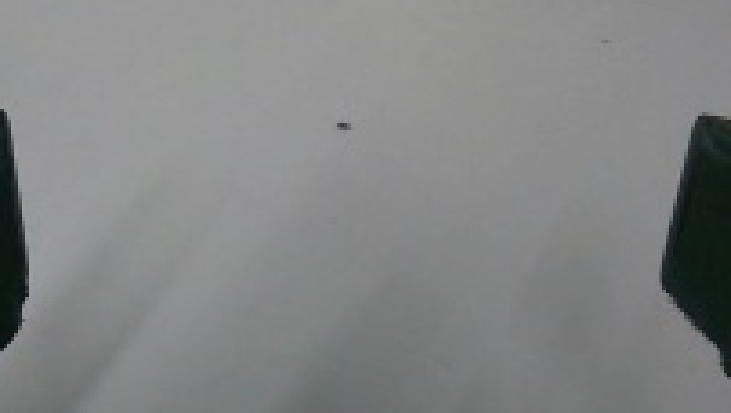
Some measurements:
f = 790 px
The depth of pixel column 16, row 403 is 0.132m.
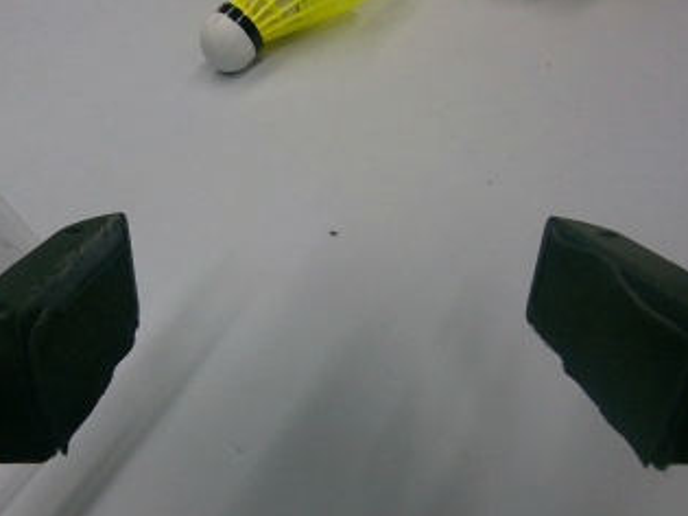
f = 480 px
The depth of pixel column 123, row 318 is 0.089m.
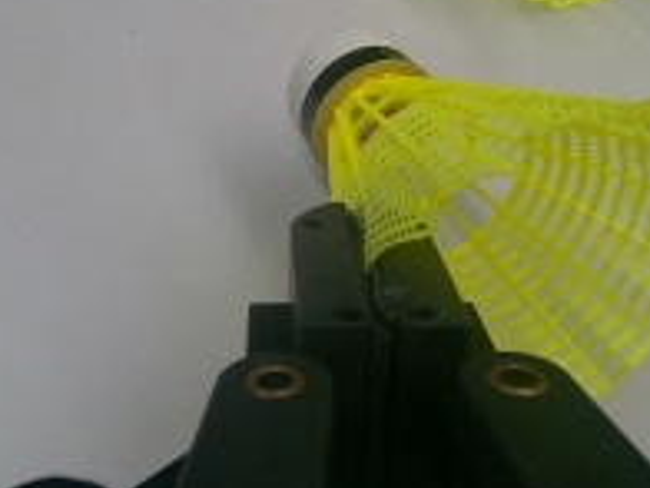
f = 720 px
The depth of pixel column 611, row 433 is 0.065m.
